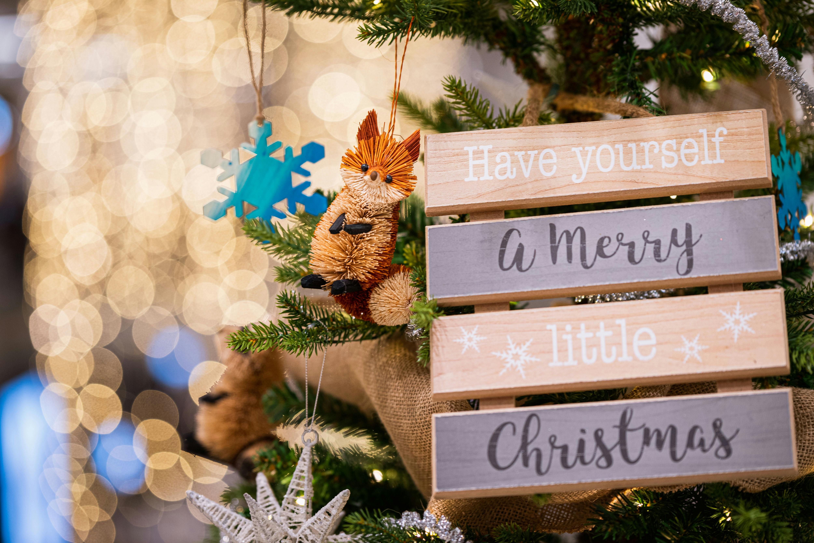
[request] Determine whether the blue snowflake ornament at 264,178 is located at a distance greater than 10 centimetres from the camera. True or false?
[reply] True
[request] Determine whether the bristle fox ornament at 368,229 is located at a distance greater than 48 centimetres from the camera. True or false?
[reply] False
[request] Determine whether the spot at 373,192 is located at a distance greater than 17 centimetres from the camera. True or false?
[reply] True
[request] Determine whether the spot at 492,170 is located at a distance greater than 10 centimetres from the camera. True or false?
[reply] True
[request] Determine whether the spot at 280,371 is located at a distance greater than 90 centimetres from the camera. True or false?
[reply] False
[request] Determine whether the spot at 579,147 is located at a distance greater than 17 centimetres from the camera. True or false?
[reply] True
